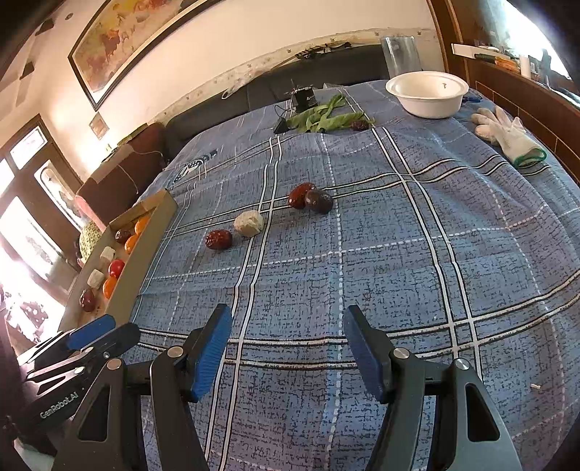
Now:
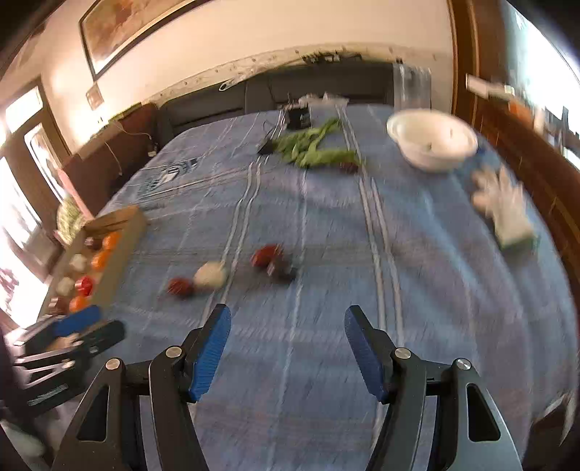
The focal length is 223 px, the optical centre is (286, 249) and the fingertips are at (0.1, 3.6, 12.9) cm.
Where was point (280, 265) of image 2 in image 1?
[316, 197]
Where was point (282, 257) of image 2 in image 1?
[316, 190]
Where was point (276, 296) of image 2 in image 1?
[316, 226]
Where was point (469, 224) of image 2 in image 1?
[478, 148]
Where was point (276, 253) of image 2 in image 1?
[310, 187]
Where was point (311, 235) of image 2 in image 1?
[339, 174]
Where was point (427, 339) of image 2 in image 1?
[470, 235]
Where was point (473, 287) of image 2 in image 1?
[497, 191]
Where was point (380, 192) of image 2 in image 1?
[392, 134]
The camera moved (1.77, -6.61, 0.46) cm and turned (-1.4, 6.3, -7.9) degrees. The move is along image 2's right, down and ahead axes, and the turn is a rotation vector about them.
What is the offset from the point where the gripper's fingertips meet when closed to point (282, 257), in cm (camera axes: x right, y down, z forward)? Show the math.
Match in image 1: (316, 190)
Lens distortion: small
Corrected for the turn = (316, 190) rotated by (1.4, -6.3, 7.9) degrees = (300, 188)
Shift in y = 188 - 257 = -69 px
Pixels from centre = 188 - 249 = -61 px
Depth = (focal length × move down - pixels from centre × move ahead) / shift = (223 × (-6.61) - (-61) × 0.46) / (-69) = (-1474.03 - (-28.06)) / (-69) = -1445.97 / (-69) = 21.0 cm
Right of the camera = (x - centre x) × depth / focal length = (282 - 286) × 21.0 / 223 = -0.4 cm
Down from the camera = (y - centre y) × depth / focal length = (257 - 249) × 21.0 / 223 = 0.8 cm
From the fingertips = (right, down, depth) - fingertips = (-0.4, 0.8, 21.0) - (0.1, 3.6, 12.9) = (-0.5, -2.8, 8.1) cm
If I closed now, would that point be between the fingertips? no
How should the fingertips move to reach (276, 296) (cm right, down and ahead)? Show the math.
Match in image 1: (316, 226)
Lens distortion: small
Corrected for the turn = (316, 226) rotated by (1.4, -6.3, 7.9) degrees = (295, 223)
Shift in y = 223 - 296 = -73 px
Pixels from centre = 223 - 249 = -26 px
Depth = (focal length × move down - pixels from centre × move ahead) / shift = (223 × (-6.61) - (-26) × 0.46) / (-73) = (-1474.03 - (-11.96)) / (-73) = -1462.07 / (-73) = 20.0 cm
Right of the camera = (x - centre x) × depth / focal length = (276 - 286) × 20.0 / 223 = -0.9 cm
Down from the camera = (y - centre y) × depth / focal length = (296 - 249) × 20.0 / 223 = 4.2 cm
From the fingertips = (right, down, depth) - fingertips = (-0.9, 4.2, 20.0) - (0.1, 3.6, 12.9) = (-1.0, 0.6, 7.1) cm
If I closed now, would that point be between the fingertips? no
